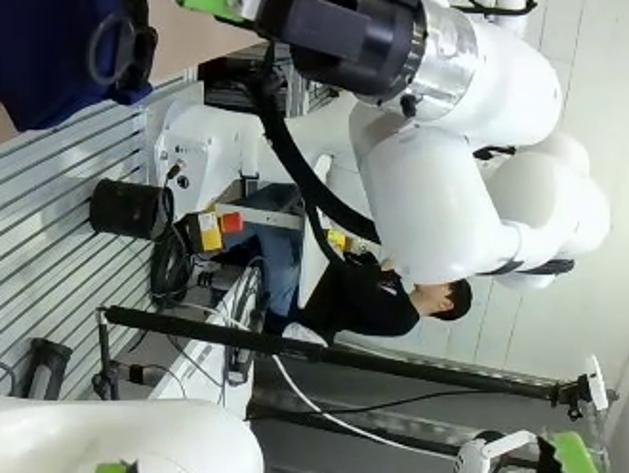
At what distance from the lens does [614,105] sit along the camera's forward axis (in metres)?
3.235

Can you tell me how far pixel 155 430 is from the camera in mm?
391

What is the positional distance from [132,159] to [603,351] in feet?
11.088

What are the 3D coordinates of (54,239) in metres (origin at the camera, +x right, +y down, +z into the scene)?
(-0.341, 0.000, 0.867)

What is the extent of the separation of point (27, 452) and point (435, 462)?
338.7cm

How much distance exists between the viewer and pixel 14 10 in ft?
1.133

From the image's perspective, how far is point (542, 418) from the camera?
3731mm

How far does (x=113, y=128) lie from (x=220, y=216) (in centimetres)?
33.9

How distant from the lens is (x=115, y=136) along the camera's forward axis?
985mm

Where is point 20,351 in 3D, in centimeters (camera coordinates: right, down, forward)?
(-37.3, 14.1, 81.3)

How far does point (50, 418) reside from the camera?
0.396 metres

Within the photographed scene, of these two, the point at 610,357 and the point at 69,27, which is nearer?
the point at 69,27

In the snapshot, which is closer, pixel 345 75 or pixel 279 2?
pixel 279 2

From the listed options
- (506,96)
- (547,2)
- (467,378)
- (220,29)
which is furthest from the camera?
(547,2)

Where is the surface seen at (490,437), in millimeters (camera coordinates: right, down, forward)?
(399, 447, 1477)

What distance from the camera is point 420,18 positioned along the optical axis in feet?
1.439

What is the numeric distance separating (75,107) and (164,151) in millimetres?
746

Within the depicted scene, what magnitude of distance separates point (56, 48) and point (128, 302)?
0.817 m

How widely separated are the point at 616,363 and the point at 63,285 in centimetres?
355.0

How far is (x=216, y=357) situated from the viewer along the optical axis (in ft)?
4.205

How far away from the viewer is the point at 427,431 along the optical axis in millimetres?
3590

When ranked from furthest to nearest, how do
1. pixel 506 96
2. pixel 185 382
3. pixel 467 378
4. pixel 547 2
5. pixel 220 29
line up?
pixel 547 2 → pixel 185 382 → pixel 220 29 → pixel 467 378 → pixel 506 96

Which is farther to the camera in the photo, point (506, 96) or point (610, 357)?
point (610, 357)
